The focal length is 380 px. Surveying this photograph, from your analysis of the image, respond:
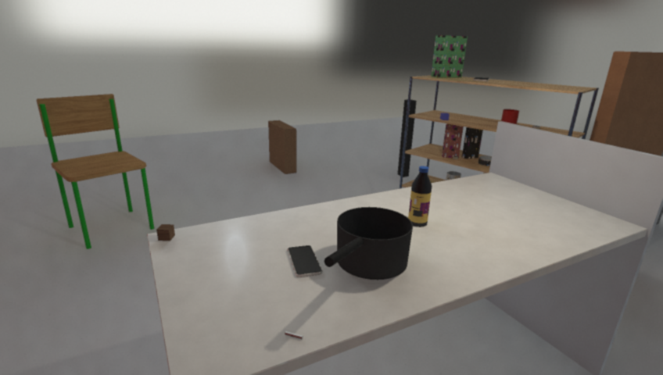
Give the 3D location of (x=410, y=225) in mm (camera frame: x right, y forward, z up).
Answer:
(211, 1026, -102)

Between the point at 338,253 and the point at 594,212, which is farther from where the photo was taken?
the point at 594,212

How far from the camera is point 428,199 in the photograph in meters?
1.223

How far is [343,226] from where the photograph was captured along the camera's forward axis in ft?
3.540

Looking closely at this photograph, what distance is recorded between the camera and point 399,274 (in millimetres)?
990

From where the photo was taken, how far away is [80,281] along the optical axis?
200.6 cm

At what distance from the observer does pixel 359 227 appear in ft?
3.678

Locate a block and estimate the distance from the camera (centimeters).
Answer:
(166, 232), 111.2 centimeters

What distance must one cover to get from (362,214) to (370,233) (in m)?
0.067

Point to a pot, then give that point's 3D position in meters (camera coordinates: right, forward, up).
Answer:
(372, 251), at (0.100, 0.935, -0.158)

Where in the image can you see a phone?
(304, 261)

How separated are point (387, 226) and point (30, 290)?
6.273ft

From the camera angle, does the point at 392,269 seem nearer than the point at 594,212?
Yes

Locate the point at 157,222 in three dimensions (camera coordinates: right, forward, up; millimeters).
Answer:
(-1217, 2676, -243)

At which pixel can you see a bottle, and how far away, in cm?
[420,198], 121.7 cm

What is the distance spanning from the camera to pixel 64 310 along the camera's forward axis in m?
1.792

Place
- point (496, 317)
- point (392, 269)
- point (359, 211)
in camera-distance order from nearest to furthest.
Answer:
point (392, 269)
point (359, 211)
point (496, 317)

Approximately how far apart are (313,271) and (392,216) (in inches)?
11.09

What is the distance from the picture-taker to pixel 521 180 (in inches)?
66.32

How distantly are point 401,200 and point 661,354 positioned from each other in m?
1.334

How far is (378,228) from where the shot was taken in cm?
112.5
